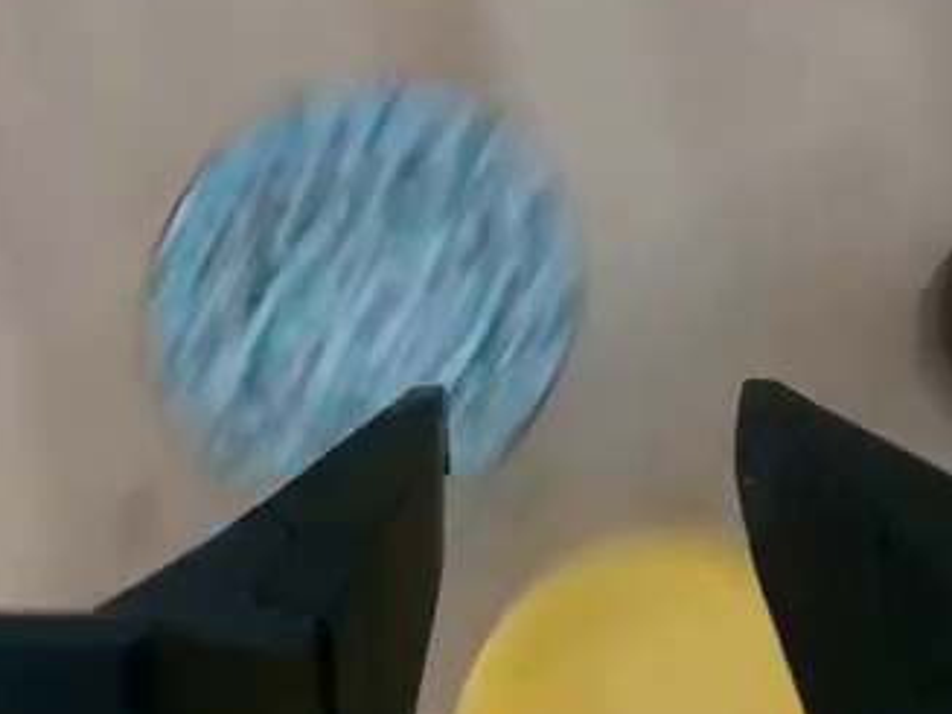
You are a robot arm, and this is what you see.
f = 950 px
What's the straight-line gap from fingertip to the small round yellow bowl at (x=627, y=686) (centimeters)? A rough figure will do.
Answer:
20
